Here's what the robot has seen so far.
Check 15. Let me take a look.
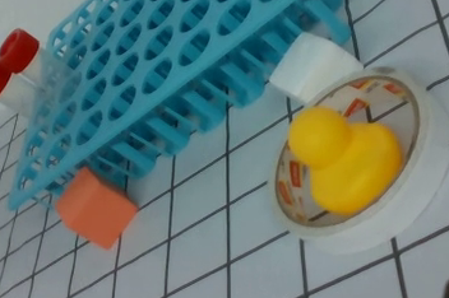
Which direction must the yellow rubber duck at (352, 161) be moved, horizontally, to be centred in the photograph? left
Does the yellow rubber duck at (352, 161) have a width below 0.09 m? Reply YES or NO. YES
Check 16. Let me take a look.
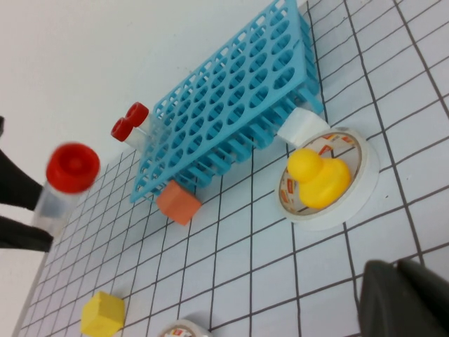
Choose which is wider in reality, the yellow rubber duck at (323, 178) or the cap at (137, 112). yellow rubber duck
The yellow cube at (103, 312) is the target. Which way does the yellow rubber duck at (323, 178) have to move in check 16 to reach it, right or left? left
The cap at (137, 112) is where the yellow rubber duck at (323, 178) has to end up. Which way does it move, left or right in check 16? left
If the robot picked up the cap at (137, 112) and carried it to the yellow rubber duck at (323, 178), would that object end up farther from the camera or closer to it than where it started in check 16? closer
